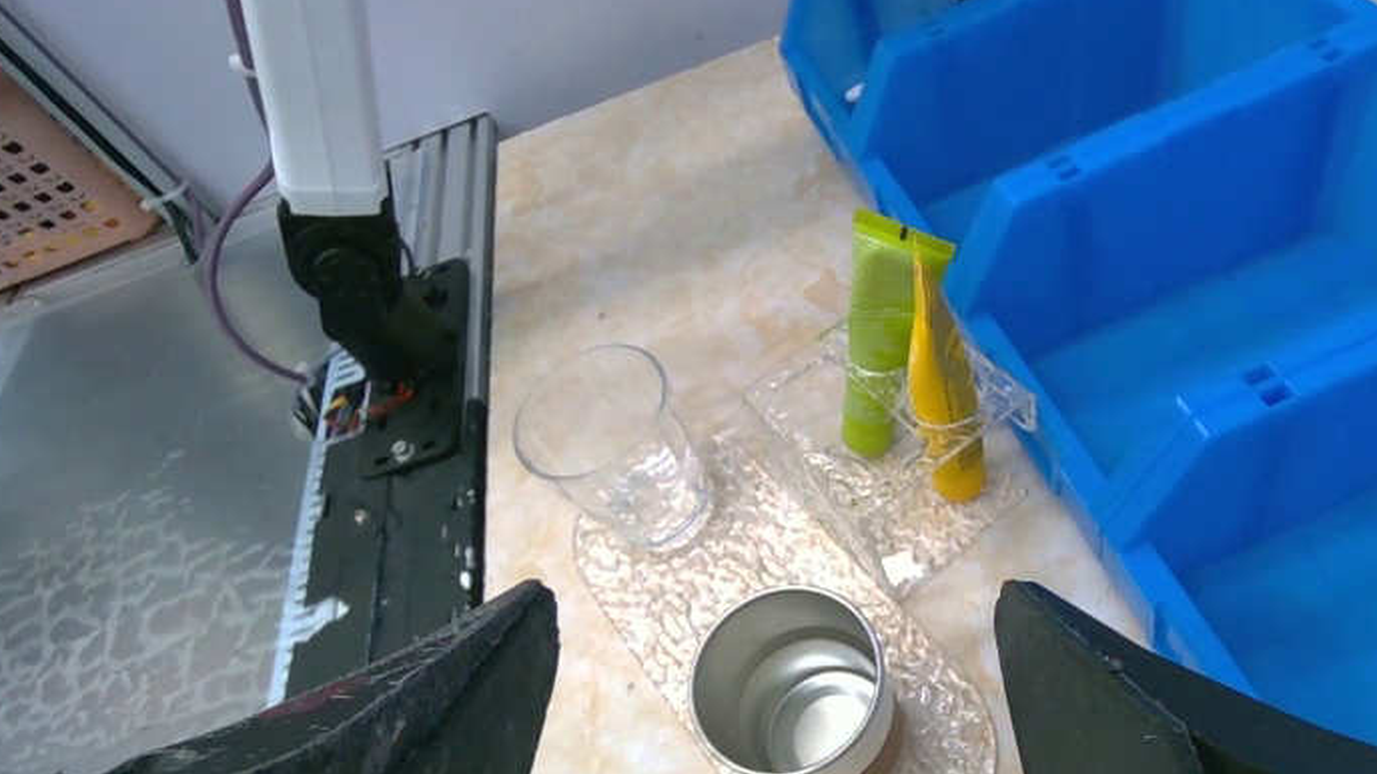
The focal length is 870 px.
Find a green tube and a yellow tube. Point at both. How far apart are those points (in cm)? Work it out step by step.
Green tube: pixel (888, 243), depth ~ 36.4 cm
Yellow tube: pixel (943, 373), depth ~ 36.6 cm
Gap across the image ~ 5.9 cm
Depth gap = 36.6 - 36.4 = 0.2 cm
Total distance = sqrt(gap across the image**2 + depth gap**2) = sqrt(5.9**2 + 0.2**2) = 5.9 cm
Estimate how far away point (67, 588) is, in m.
0.590
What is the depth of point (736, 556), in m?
0.469
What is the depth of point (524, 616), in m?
0.130
